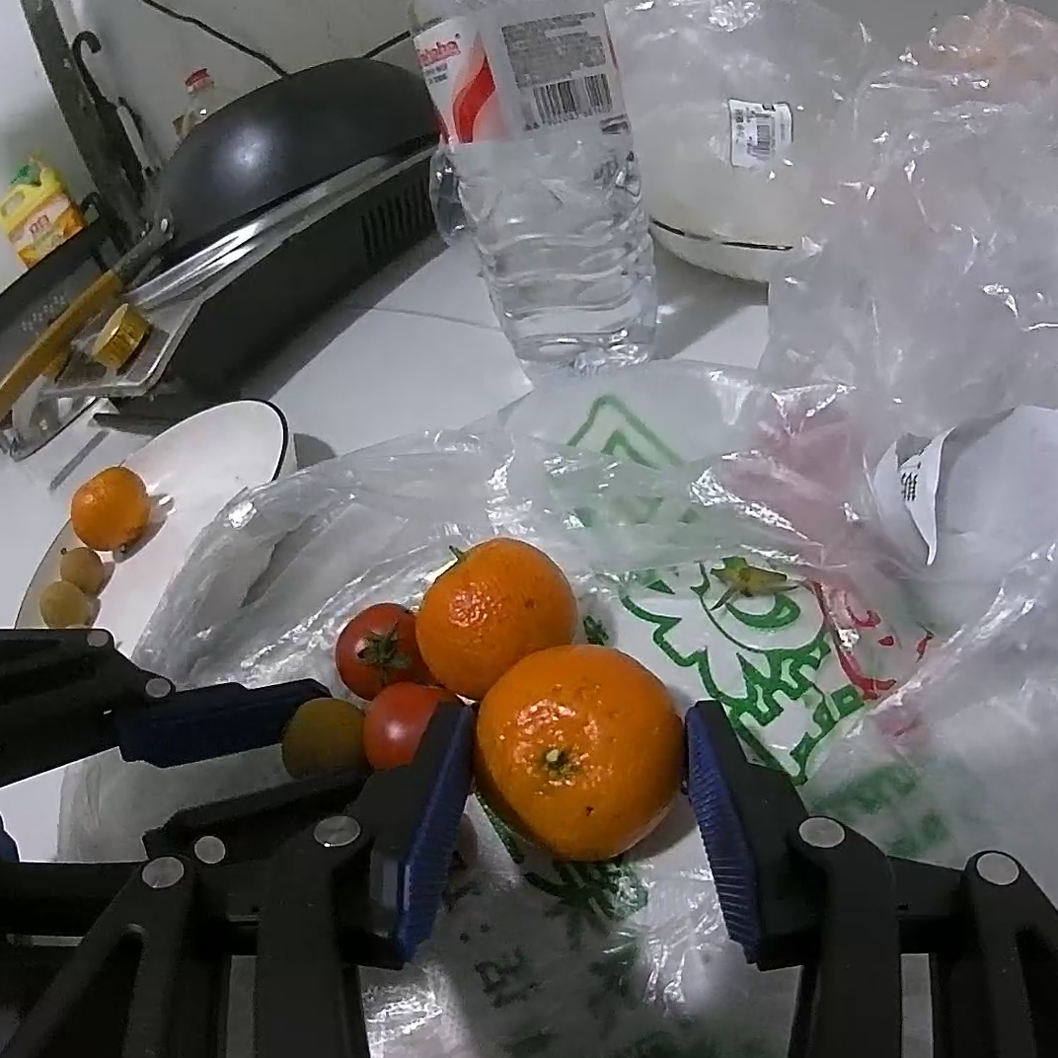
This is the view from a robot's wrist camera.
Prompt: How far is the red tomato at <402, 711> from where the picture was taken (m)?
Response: 0.136

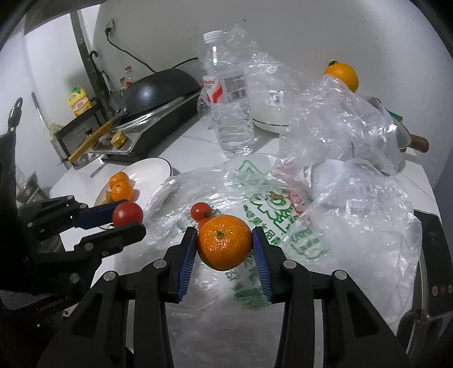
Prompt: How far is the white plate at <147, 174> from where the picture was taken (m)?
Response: 0.337

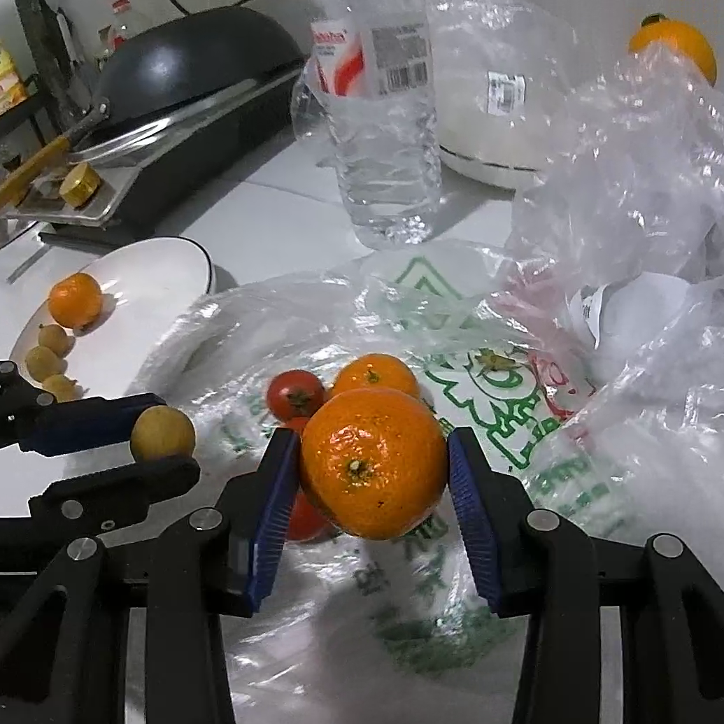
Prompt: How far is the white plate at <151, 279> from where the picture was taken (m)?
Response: 0.299

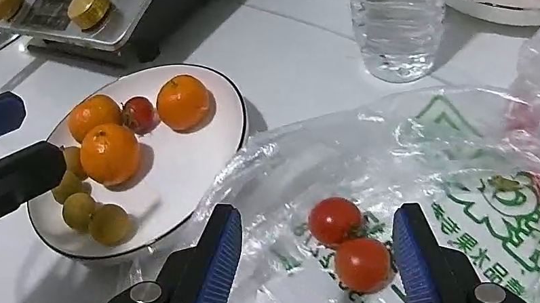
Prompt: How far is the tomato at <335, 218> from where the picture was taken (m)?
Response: 0.211

